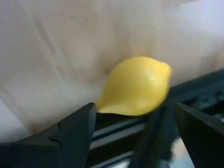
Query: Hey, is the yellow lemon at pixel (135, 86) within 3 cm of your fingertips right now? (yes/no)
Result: Yes
